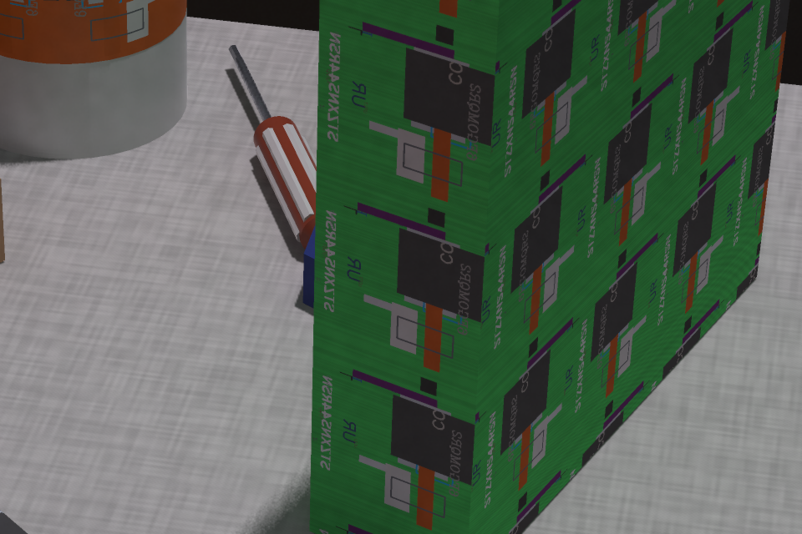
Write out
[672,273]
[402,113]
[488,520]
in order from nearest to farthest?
[402,113]
[488,520]
[672,273]

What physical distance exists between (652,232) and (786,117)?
21.9cm

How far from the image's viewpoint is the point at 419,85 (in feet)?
2.560

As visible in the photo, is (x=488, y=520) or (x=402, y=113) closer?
(x=402, y=113)

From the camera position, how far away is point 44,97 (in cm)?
105.1

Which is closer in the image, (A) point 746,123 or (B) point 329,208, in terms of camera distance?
(B) point 329,208

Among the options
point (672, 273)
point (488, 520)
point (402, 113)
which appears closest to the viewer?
point (402, 113)

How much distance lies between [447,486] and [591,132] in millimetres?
111

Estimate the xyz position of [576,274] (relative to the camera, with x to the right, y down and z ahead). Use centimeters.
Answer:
(5.2, 0.2, 86.1)

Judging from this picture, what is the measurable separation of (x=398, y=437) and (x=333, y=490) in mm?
36

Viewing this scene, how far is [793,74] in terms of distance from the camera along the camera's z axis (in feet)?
4.840

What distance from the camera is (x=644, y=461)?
921mm

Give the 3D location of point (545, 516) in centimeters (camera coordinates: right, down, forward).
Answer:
(4.5, 7.7, 89.6)

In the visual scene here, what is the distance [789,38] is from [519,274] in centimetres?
67.3

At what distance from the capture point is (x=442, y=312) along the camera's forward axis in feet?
2.672

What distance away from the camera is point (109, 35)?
104.2 centimetres

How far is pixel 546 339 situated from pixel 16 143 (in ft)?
0.941

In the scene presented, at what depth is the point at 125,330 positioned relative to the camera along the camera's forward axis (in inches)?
38.33

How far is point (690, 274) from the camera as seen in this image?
3.119ft

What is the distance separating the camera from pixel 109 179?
1054mm

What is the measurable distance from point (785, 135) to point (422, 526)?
0.304m

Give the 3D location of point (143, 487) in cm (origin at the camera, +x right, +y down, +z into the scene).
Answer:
(-8.0, 6.9, 90.2)
